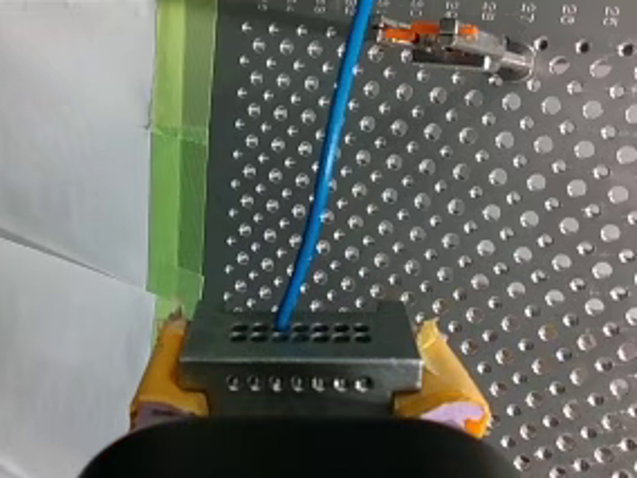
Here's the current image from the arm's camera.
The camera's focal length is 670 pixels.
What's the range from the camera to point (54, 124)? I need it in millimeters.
528 millimeters
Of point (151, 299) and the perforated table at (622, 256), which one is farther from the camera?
Point (151, 299)
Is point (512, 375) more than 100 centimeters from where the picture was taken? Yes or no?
No
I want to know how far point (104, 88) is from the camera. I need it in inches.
19.6 inches
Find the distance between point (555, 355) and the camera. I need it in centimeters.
37.9 centimeters
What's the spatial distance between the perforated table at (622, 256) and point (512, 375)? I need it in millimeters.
90 millimeters
